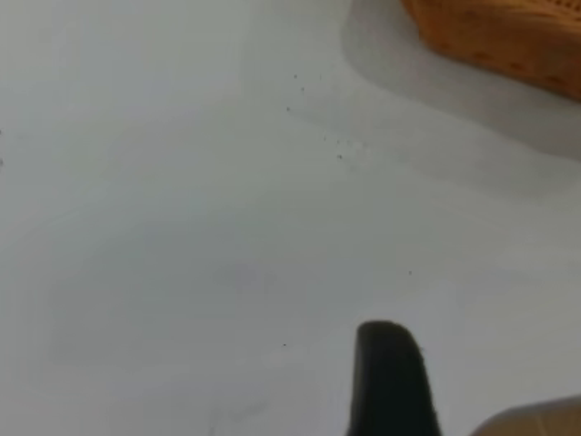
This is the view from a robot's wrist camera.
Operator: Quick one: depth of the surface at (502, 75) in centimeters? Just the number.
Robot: 49.0
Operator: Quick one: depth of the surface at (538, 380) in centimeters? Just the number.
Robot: 40.8
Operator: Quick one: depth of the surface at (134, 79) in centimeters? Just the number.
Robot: 49.8
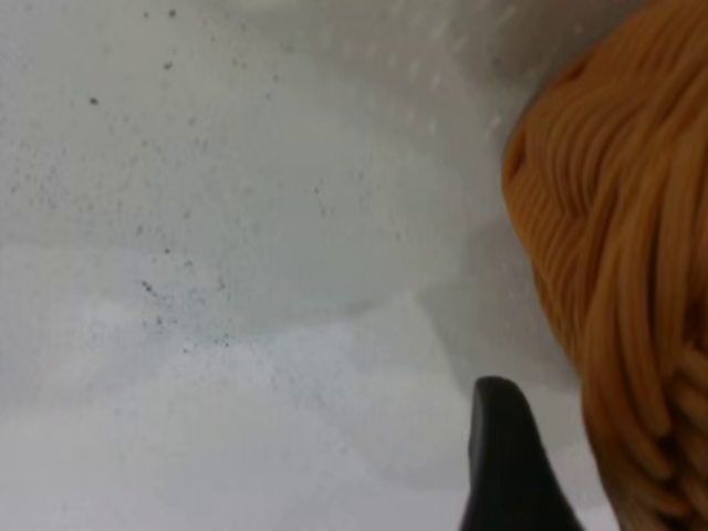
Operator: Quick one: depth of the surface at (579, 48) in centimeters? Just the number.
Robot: 13.0
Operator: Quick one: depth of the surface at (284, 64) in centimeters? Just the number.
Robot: 11.8
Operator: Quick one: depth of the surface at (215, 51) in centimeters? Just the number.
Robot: 11.4
